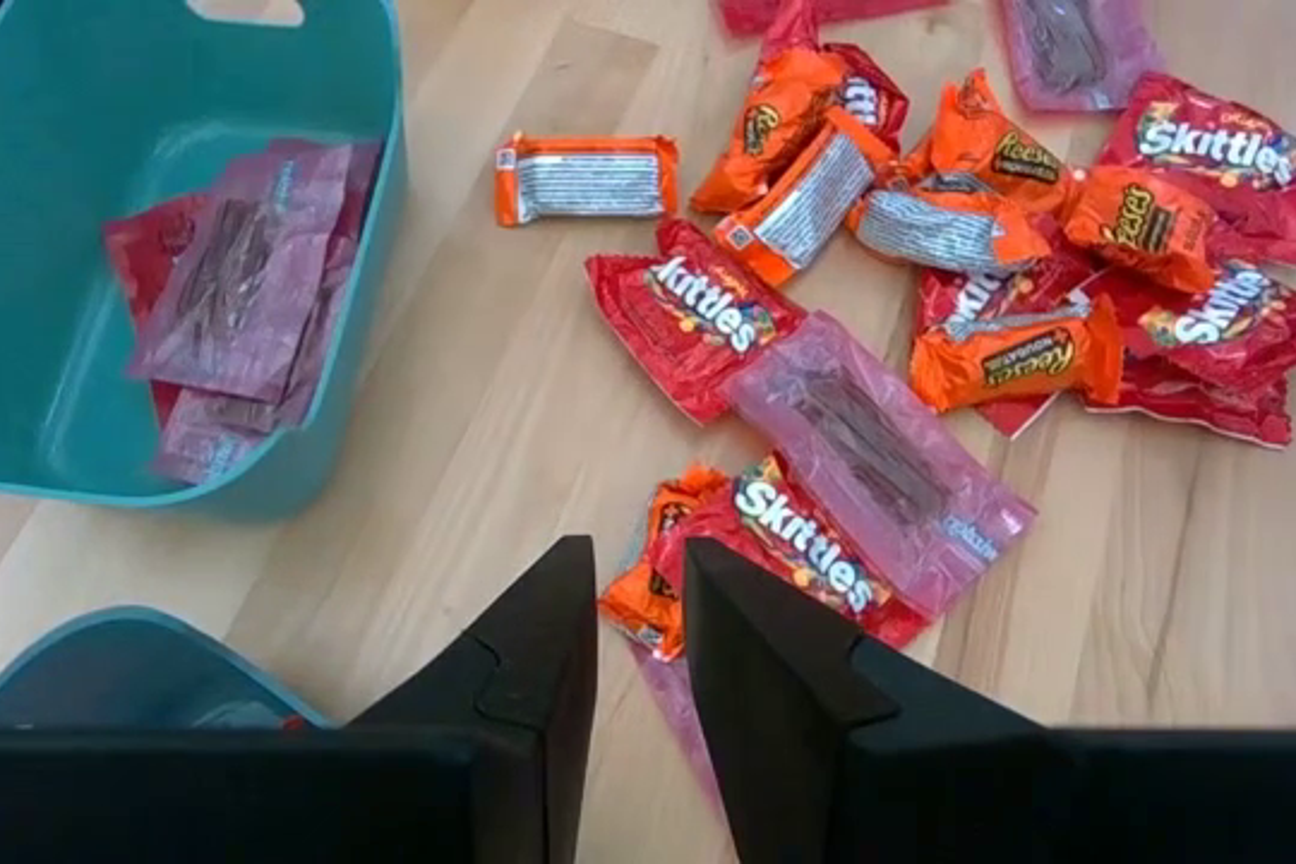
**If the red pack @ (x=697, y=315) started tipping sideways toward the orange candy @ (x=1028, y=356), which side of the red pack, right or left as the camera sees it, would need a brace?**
right

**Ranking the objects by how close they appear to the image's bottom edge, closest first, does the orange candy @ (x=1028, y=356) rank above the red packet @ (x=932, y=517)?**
no

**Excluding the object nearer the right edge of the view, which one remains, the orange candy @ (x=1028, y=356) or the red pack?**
the red pack

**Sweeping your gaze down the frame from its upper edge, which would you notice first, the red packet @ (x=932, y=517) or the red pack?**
the red pack

